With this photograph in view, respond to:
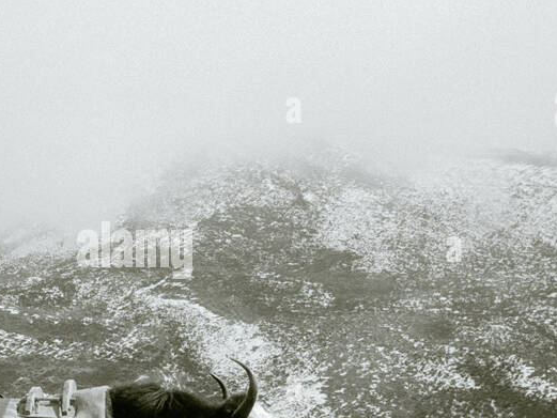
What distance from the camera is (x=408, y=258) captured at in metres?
54.4

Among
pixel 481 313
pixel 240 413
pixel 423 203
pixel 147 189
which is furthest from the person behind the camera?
pixel 147 189

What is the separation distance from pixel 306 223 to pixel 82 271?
15764 millimetres

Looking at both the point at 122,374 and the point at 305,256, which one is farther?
the point at 305,256

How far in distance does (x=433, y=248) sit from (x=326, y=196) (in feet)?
44.9

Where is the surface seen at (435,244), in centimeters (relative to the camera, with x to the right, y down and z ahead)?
(929, 223, 5641)

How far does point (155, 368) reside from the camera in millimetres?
38492

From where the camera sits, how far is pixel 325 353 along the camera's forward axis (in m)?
41.6

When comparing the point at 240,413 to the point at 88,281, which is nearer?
the point at 240,413

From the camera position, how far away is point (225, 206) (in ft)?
218

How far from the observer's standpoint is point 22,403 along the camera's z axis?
795 centimetres

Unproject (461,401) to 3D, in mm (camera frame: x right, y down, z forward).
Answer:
(7010, 7501, 35839)

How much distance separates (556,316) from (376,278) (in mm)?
10891

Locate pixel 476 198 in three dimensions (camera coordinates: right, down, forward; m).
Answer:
(13.18, -0.58, 64.35)

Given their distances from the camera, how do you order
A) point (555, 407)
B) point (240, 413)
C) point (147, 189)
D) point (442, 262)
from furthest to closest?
1. point (147, 189)
2. point (442, 262)
3. point (555, 407)
4. point (240, 413)

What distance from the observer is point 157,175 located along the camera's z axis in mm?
79323

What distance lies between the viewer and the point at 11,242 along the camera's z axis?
228 feet

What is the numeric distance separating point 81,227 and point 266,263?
792 inches

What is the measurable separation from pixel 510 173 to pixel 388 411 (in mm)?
36984

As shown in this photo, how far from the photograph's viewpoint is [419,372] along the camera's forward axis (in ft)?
126

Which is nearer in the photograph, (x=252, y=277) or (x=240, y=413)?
(x=240, y=413)

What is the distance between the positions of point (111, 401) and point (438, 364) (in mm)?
32136

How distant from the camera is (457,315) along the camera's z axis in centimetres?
4464
